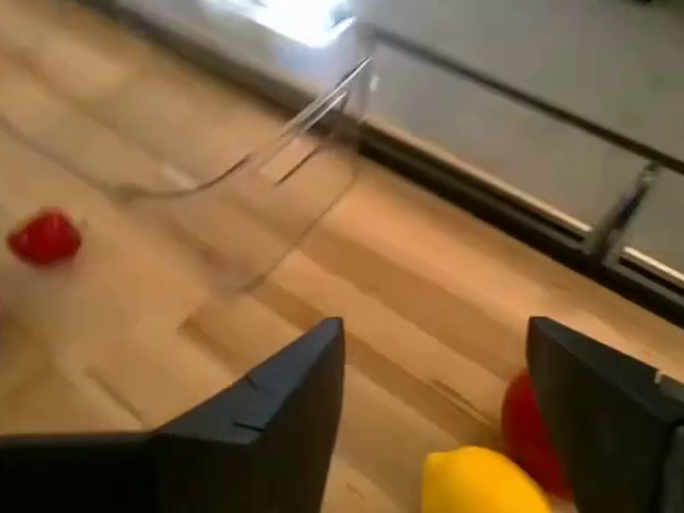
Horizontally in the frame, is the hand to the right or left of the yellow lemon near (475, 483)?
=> left
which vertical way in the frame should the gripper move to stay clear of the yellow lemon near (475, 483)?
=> up
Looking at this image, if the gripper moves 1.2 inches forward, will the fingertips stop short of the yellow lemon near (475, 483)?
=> yes
